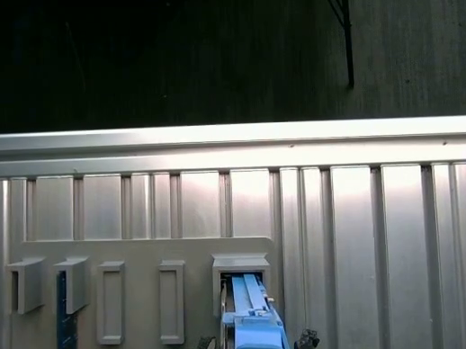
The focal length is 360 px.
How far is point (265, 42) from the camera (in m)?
1.110
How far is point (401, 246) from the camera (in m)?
0.276
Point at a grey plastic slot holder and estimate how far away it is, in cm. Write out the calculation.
Position in the image: (171, 269)
Edges: (171, 261), (171, 344)
Apparent size = 344 − 261 = 83 px
Real size ≈ 6.1 cm
Depth = focal length × real size ÷ apparent size = 360 × 6.1 ÷ 83 = 26.5 cm
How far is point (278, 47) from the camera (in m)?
1.108
